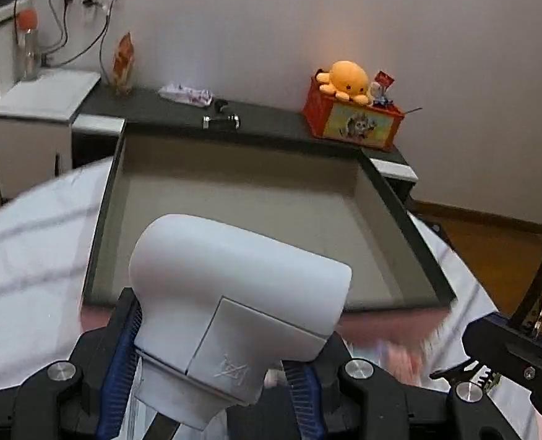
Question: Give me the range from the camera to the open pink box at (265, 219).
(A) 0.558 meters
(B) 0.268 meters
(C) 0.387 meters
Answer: C

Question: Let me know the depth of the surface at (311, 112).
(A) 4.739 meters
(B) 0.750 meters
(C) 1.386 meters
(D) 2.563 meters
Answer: C

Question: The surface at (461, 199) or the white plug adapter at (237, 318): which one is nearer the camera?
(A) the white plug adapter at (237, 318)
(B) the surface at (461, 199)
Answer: A

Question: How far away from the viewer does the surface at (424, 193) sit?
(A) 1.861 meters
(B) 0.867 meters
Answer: A

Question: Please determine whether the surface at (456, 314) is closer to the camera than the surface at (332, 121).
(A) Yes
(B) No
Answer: A

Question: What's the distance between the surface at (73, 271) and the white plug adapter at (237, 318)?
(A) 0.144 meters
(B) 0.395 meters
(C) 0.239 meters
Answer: C

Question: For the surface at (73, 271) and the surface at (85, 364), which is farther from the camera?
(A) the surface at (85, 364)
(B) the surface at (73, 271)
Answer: B

